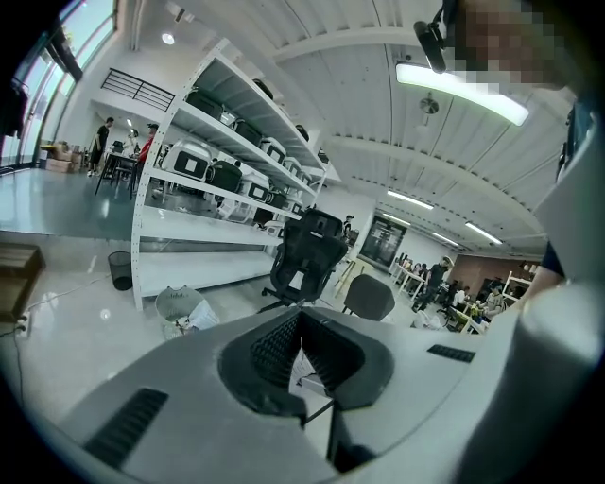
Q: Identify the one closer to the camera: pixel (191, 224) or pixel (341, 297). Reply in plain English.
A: Pretty sure it's pixel (191, 224).
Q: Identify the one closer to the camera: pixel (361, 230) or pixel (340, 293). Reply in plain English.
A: Pretty sure it's pixel (340, 293).
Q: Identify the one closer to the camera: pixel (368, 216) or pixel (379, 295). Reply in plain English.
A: Pretty sure it's pixel (379, 295).
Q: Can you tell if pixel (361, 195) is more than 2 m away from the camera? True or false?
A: True.
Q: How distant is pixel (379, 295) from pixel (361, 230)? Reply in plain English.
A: Just about 3.79 m.
